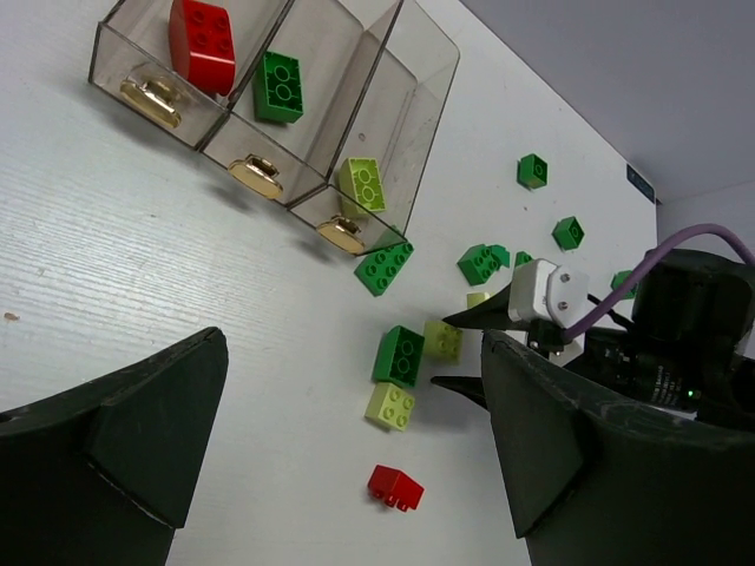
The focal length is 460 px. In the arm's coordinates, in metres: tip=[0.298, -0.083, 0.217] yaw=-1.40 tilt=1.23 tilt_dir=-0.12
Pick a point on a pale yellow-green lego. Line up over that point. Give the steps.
Pale yellow-green lego: pixel (389, 409)
Going straight down, the gripper lands at: (167, 370)
Error right in the image ≈ 0.175 m
Error up in the image ≈ -0.026 m
Image right, in the arm's axes = (cos(yaw), sin(yaw)) = (cos(-1.40), sin(-1.40)) = (0.170, -0.985)
Image up, in the arm's axes = (-sin(yaw), cos(yaw)) = (0.985, 0.170)
Move = error right × image right + error up × image up = 0.175 × (0.170, -0.985) + (-0.026) × (0.985, 0.170) = (0.004, -0.177) m
Goal = tip + move = (0.298, -0.083) + (0.004, -0.177) = (0.302, -0.260) m
Length of the move = √(0.004² + (-0.177)²) = 0.177 m
Lined up to begin with (within 0.02 m)? 0.177 ≥ 0.02, so no
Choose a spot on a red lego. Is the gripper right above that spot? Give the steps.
Red lego: pixel (203, 58)
Going straight down, the gripper lands at: (167, 370)
Error right in the image ≈ -0.012 m (measured parallel to the ground, though from here the point appears right of the landing spot)
Error up in the image ≈ 0.204 m
Image right, in the arm's axes = (cos(yaw), sin(yaw)) = (cos(-1.40), sin(-1.40)) = (0.170, -0.985)
Image up, in the arm's axes = (-sin(yaw), cos(yaw)) = (0.985, 0.170)
Move = error right × image right + error up × image up = -0.012 × (0.170, -0.985) + 0.204 × (0.985, 0.170) = (0.199, 0.046) m
Goal = tip + move = (0.298, -0.083) + (0.199, 0.046) = (0.497, -0.037) m
Length of the move = √(0.199² + 0.046²) = 0.204 m
Lined up (within 0.02 m)? 0.204 ≥ 0.02, so no
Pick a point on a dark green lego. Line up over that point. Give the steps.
Dark green lego: pixel (278, 100)
Going straight down, the gripper lands at: (167, 370)
Error right in the image ≈ 0.053 m
Error up in the image ≈ 0.209 m
Image right, in the arm's axes = (cos(yaw), sin(yaw)) = (cos(-1.40), sin(-1.40)) = (0.170, -0.985)
Image up, in the arm's axes = (-sin(yaw), cos(yaw)) = (0.985, 0.170)
Move = error right × image right + error up × image up = 0.053 × (0.170, -0.985) + 0.209 × (0.985, 0.170) = (0.215, -0.017) m
Goal = tip + move = (0.298, -0.083) + (0.215, -0.017) = (0.513, -0.100) m
Length of the move = √(0.215² + (-0.017)²) = 0.216 m
Lined up to begin with (within 0.02 m)? 0.216 ≥ 0.02, so no
